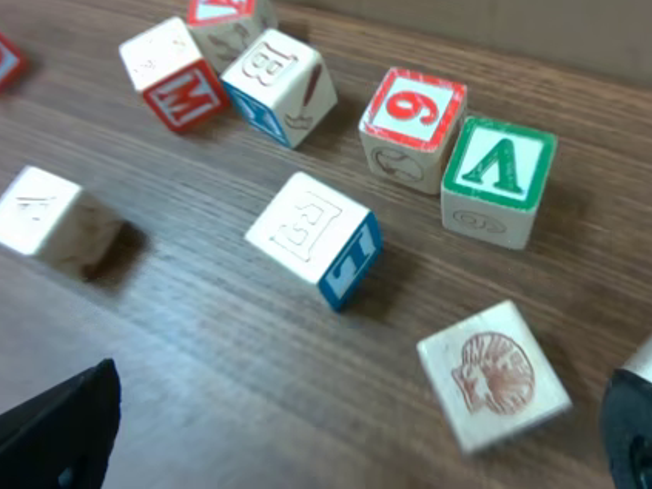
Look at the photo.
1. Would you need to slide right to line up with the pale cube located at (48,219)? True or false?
False
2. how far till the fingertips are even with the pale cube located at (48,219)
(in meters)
About 0.092 meters, forward only.
